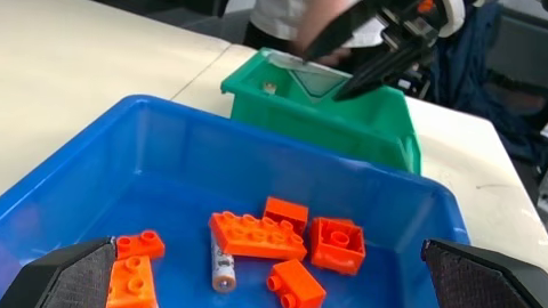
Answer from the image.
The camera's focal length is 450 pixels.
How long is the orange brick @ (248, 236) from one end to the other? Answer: I'd put the orange brick @ (248, 236) at 6 centimetres.
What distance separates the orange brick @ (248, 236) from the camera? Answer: It's roughly 28 centimetres from the lens.
